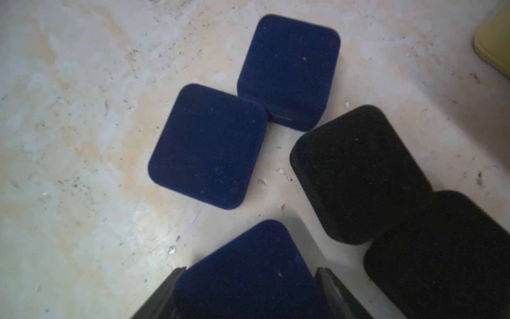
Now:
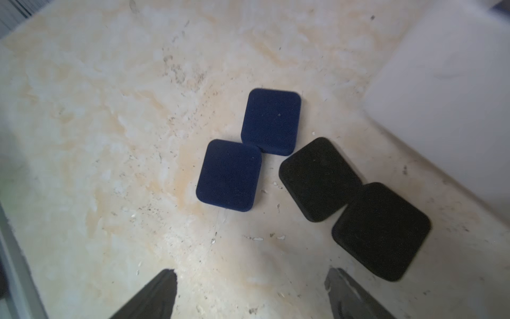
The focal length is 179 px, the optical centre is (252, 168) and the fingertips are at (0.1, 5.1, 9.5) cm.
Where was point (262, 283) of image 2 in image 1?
out of view
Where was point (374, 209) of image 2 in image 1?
[450, 235]
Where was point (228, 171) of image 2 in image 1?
[208, 139]
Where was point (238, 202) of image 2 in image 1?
[219, 193]
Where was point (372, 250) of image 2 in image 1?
[444, 308]
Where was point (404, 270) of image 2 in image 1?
out of view
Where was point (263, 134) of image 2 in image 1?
[275, 87]
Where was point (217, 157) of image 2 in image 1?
[192, 112]
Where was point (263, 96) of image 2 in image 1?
[281, 28]
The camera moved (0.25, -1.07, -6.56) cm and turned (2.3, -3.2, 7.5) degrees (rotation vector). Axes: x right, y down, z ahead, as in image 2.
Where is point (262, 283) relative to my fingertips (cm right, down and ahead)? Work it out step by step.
In image 1: out of view, so can't triangulate
Depth by eye ≈ 15.5 cm
Right of the camera ≈ 0.9 cm
Down from the camera ≈ 9.3 cm
Offset = (right, down, depth) - fingertips = (0.9, 9.3, 15.5) - (0.1, 5.1, 9.5) = (0.8, 4.2, 6.0) cm
Between the fingers? no
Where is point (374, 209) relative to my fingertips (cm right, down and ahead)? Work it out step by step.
In image 1: (450, 235)
Lens distortion: small
Without the rotation = (450, 235) rotated by (-2.3, 3.2, -7.5) degrees = (485, 219)
Disparity in x = 485 - 374 = 111 px
Pixels from centre = 485 - 252 = 233 px
Depth = (focal length · move right - pixels from centre · move ahead) / disparity = (179 · 0.25 - 233 · (-6.56)) / 111 = (44.75 - (-1528.48)) / 111 = 1573.23 / 111 = 14.2 cm
Right of the camera ≈ 9.8 cm
Down from the camera ≈ 3.0 cm
Offset = (right, down, depth) - fingertips = (9.8, 3.0, 14.2) - (0.1, 5.1, 9.5) = (9.7, -2.1, 4.7) cm
Between the fingers? no
